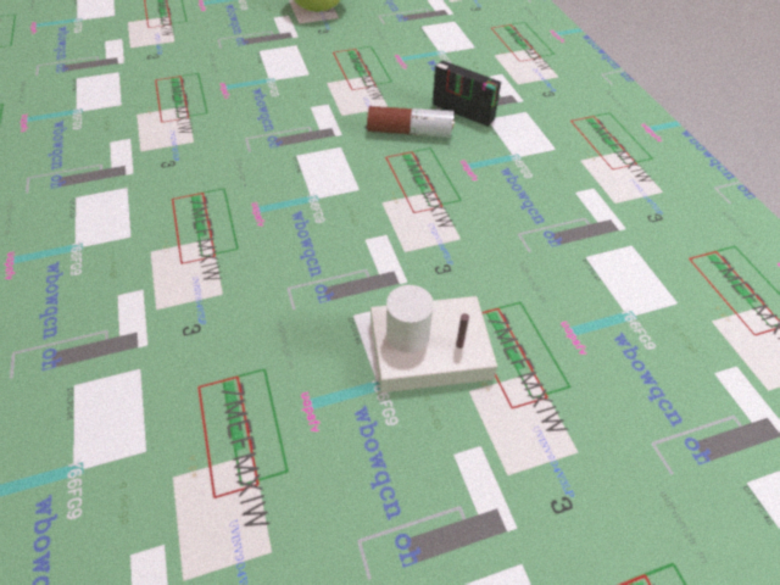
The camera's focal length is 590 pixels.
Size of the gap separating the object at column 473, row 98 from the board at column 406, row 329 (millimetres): 198 millimetres
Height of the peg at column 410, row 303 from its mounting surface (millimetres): 30 millimetres
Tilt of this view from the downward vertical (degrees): 39 degrees
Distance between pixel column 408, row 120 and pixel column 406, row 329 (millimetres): 224 millimetres
